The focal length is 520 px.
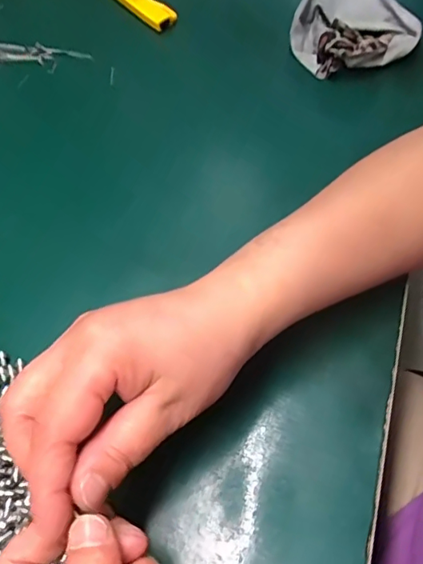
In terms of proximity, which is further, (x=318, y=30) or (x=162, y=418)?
(x=318, y=30)

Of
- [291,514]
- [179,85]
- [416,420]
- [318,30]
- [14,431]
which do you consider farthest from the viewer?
[179,85]

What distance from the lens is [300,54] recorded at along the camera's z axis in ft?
1.437

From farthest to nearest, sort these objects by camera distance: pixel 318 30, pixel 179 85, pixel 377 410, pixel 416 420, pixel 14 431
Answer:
pixel 179 85, pixel 416 420, pixel 318 30, pixel 377 410, pixel 14 431

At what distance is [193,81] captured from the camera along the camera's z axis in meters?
0.636

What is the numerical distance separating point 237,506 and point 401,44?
1.206 ft

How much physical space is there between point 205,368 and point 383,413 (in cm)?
11.3

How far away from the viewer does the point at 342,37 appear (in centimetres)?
40.9

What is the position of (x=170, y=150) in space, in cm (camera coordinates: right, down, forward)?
(-5.8, -18.8, 75.4)

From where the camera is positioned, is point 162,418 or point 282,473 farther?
point 282,473

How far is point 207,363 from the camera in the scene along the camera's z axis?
0.728 feet

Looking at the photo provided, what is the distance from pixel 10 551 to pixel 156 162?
0.648m

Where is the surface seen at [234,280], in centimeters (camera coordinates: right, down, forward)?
(1.1, -0.1, 24.3)

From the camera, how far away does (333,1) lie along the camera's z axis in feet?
1.448

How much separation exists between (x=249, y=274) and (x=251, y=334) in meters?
0.031

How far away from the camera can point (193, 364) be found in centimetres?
22.0

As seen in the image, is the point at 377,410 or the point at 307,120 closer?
the point at 377,410

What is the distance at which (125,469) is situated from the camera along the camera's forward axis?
20.9cm

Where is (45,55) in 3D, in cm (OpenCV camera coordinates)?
(-14.4, -19.6, 46.7)

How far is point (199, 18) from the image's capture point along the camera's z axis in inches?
21.64

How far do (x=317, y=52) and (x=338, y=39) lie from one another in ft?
0.073

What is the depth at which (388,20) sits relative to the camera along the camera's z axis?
437mm
